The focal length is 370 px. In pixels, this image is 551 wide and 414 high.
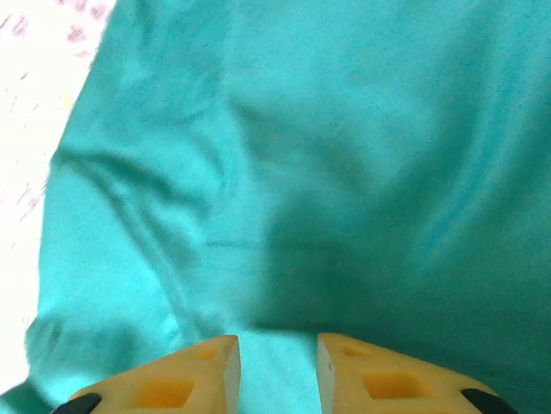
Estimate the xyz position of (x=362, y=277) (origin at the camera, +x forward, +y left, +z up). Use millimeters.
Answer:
(101, -24, -19)

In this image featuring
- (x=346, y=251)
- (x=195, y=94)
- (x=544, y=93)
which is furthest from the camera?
(x=195, y=94)

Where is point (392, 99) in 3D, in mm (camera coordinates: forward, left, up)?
(98, -31, 29)

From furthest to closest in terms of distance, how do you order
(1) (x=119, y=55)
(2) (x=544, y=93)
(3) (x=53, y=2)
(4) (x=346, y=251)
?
(3) (x=53, y=2) > (1) (x=119, y=55) > (4) (x=346, y=251) > (2) (x=544, y=93)

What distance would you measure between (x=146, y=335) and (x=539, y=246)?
13.1 cm

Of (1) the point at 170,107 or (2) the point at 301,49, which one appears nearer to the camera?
(2) the point at 301,49

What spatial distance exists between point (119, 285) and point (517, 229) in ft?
0.46

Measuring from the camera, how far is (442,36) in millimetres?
93

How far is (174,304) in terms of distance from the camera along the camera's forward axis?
133 millimetres

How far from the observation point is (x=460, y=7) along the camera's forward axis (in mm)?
91

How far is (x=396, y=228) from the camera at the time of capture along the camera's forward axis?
3.84 inches

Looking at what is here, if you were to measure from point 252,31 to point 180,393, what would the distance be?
112 millimetres

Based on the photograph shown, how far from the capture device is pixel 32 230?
0.20m

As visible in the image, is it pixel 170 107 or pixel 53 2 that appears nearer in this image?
pixel 170 107

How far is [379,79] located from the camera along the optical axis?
0.10m

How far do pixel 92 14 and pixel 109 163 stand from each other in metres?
0.08

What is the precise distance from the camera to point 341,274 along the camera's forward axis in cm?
10.4

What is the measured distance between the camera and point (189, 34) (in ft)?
0.46

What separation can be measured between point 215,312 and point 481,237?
8.4 cm

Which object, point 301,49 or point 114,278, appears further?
point 114,278

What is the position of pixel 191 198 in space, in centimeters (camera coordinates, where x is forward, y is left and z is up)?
(13.3, 3.0, 0.3)

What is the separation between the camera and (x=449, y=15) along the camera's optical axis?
0.303 ft
